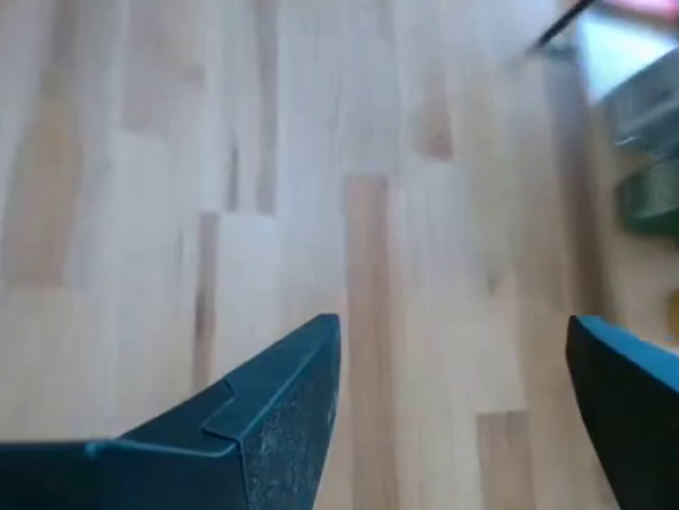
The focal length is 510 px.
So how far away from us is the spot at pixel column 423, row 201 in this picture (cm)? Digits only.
35.8

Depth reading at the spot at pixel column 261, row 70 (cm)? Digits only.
34.0

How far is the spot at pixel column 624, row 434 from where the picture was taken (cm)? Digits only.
7.8

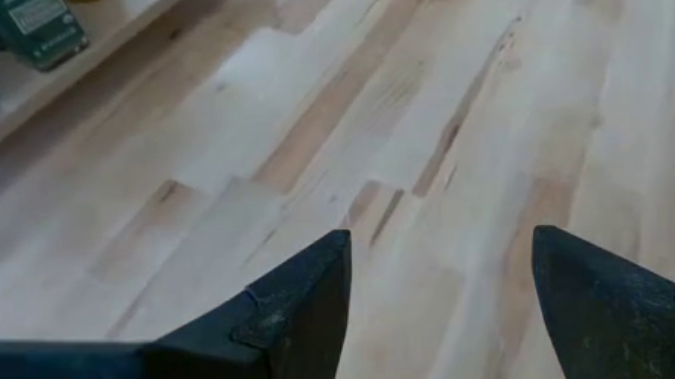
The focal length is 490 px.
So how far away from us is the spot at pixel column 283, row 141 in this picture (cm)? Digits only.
37.1

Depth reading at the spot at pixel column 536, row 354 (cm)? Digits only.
25.4

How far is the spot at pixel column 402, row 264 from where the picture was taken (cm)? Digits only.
29.7

